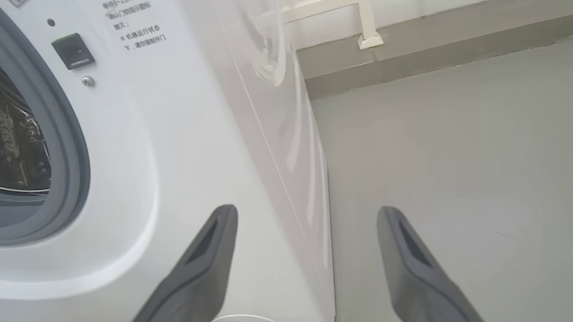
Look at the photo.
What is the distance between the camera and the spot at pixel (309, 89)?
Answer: Relative to the camera, the spot at pixel (309, 89) sits at a depth of 109.1 cm.
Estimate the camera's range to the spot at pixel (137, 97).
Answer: The depth of the spot at pixel (137, 97) is 25.4 cm.
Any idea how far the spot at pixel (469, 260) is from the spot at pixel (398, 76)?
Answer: A string stretched from the spot at pixel (469, 260) to the spot at pixel (398, 76) would measure 66.0 cm.
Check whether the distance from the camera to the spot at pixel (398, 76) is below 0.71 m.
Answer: nope
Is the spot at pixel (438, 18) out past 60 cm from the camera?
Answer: yep
